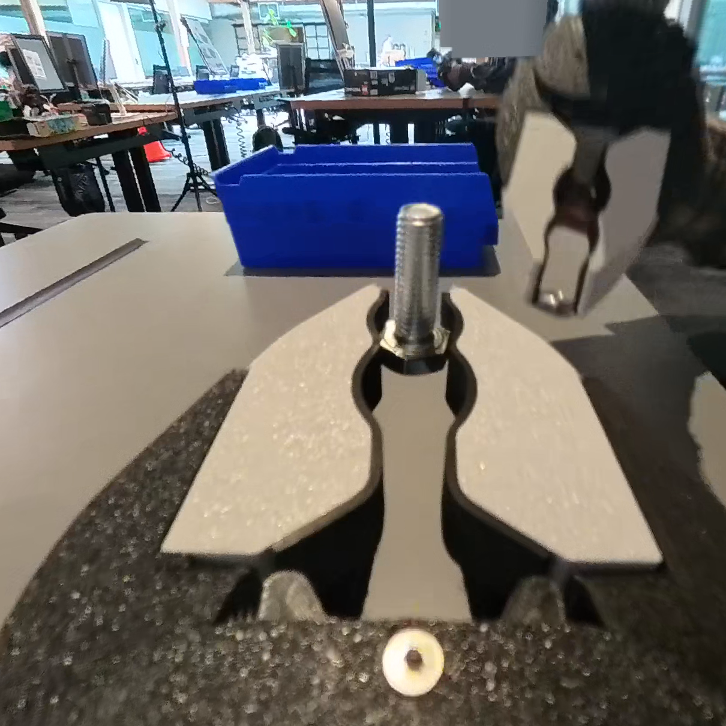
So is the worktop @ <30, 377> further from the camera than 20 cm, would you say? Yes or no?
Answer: Yes.
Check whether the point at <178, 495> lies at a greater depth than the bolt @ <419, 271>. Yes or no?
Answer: No.
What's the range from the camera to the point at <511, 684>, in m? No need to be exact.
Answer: Its depth is about 0.05 m.
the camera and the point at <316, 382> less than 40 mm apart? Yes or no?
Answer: No.
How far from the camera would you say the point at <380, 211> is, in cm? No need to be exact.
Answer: 49 cm, roughly.
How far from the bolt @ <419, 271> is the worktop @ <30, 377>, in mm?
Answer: It's about 380 mm.
